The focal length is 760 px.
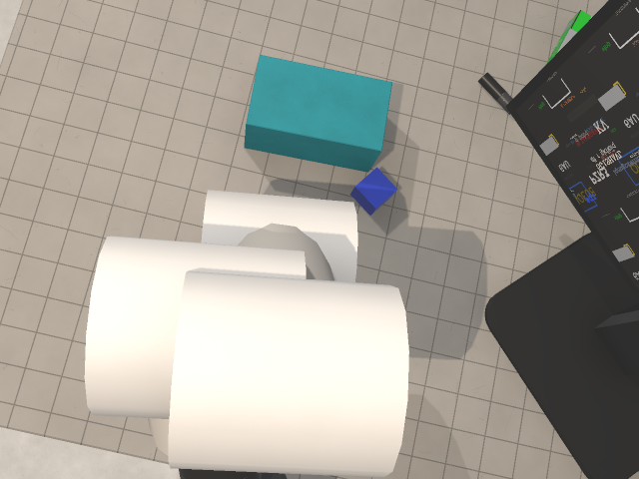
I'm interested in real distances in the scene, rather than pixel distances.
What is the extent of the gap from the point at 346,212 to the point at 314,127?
0.194 m

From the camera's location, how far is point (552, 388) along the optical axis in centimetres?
75.8

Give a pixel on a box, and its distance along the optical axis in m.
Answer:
(317,114), 0.720 m

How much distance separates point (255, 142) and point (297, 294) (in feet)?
1.340

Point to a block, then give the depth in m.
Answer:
[373, 191], 0.755 m

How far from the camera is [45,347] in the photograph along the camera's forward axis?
717 millimetres

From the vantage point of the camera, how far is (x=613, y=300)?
30.88 inches

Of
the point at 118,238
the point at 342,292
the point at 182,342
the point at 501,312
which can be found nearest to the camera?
the point at 182,342

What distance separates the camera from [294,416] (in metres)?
0.347

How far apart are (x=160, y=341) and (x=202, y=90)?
0.459m

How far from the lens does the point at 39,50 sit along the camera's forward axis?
0.774 meters

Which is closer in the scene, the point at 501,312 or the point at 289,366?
the point at 289,366

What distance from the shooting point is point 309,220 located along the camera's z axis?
0.534 meters

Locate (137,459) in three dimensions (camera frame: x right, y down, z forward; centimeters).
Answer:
(-38.2, 46.1, 160.2)

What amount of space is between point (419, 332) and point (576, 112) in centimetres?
27.7

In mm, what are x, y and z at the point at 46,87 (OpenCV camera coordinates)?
(-274, -153, 767)

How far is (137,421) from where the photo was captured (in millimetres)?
714

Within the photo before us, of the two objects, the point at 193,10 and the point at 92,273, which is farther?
the point at 193,10

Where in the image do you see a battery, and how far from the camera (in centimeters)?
(495, 90), 81.2 centimeters

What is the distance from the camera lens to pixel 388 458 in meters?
0.362
